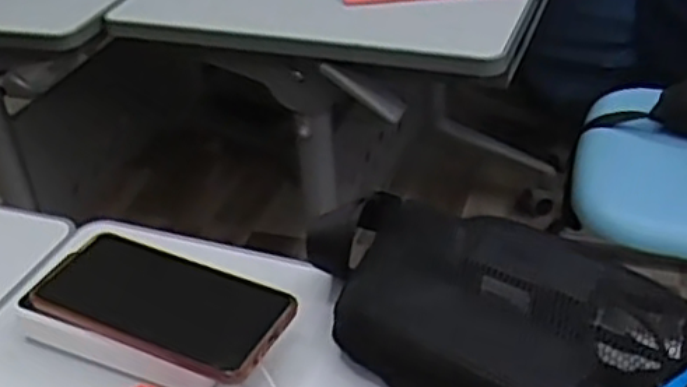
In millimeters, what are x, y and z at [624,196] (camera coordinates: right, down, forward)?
(385, 4, 1178)

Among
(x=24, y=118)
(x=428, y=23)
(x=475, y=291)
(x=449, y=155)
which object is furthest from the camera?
(x=24, y=118)

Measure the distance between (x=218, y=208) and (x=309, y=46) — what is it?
2.733ft

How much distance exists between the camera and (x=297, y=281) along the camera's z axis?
1.948ft

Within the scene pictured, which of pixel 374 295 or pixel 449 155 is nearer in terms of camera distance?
pixel 374 295

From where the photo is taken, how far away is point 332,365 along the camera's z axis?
1.739 feet

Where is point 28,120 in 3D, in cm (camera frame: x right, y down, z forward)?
(-72.1, -16.6, 190.2)

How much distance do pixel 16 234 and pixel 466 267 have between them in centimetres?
38.9

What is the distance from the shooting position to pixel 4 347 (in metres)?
0.56

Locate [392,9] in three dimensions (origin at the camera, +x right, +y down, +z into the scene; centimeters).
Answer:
(5.9, -22.5, 103.5)

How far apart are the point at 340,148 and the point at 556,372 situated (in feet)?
3.38

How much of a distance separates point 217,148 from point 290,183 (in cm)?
32.0

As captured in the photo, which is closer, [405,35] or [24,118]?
[405,35]

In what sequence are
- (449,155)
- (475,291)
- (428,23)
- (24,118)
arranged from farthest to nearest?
1. (24,118)
2. (449,155)
3. (428,23)
4. (475,291)

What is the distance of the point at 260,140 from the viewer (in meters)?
1.57

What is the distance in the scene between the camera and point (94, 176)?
2.00m

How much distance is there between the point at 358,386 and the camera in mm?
514

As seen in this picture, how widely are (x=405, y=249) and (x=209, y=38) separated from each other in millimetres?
563

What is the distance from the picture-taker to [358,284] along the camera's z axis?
53.4cm

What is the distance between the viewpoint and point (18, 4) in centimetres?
133.7

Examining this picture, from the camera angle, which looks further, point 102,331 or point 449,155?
point 449,155

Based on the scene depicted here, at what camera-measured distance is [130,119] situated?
73.97 inches

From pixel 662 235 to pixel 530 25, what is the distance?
1.070ft
